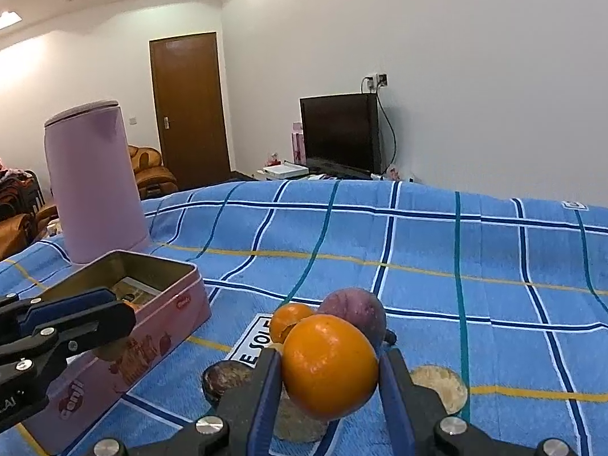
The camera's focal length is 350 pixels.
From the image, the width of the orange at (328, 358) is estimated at 33 millimeters.
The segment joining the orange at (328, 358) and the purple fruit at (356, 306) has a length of 112 millimeters.
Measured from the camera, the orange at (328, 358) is 113 millimeters away.
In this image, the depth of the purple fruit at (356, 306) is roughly 224 millimeters.
